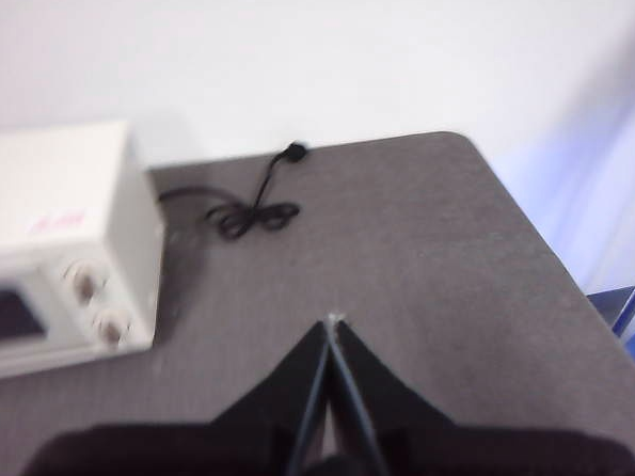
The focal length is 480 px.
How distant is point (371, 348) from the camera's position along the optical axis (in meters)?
0.592

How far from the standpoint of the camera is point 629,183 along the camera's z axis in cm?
115.3

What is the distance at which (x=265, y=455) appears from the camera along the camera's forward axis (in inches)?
2.10

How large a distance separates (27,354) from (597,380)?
0.642 meters

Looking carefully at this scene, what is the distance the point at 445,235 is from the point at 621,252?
3.061ft

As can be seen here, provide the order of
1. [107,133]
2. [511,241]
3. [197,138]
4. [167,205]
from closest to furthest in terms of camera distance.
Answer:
[107,133]
[511,241]
[167,205]
[197,138]

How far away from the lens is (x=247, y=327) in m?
0.620

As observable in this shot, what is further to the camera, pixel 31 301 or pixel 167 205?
pixel 167 205

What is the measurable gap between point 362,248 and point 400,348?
181mm

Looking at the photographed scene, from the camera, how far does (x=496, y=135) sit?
972mm

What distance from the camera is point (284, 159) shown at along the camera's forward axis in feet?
2.914

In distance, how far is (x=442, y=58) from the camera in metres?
0.834

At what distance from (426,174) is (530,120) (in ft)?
0.939

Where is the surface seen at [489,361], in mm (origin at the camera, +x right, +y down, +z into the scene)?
(207, 149, 576)

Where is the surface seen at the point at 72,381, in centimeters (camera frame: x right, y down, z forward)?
(-28.4, 16.7, 56.9)

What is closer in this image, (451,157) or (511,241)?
(511,241)

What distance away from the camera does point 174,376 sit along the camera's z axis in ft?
1.874

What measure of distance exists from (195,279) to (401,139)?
19.29 inches

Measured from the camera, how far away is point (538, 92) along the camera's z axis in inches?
36.01

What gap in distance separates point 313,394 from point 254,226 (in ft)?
2.220

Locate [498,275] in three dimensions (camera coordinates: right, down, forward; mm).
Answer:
(256, 54, 673)

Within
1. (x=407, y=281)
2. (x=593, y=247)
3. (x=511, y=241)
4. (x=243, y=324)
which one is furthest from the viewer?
(x=593, y=247)

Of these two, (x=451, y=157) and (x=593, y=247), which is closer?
(x=451, y=157)
